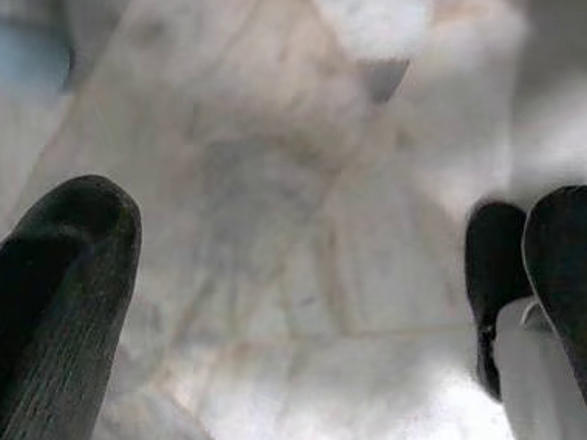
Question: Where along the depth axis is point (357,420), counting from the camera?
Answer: 0.674 meters

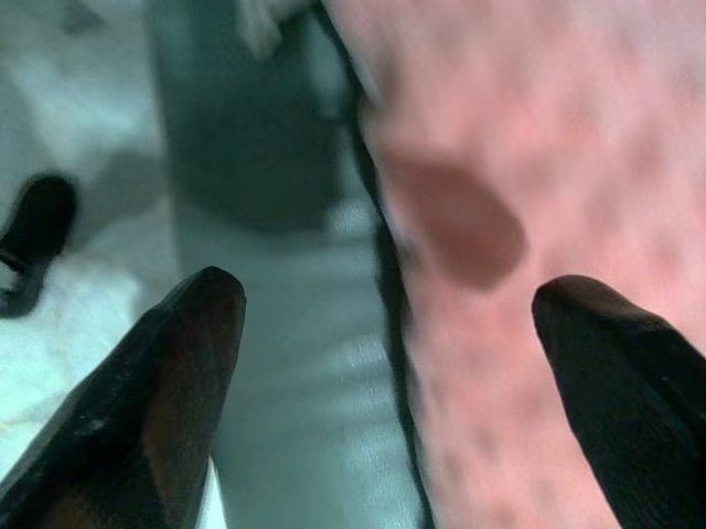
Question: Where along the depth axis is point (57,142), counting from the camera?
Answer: 0.606 meters

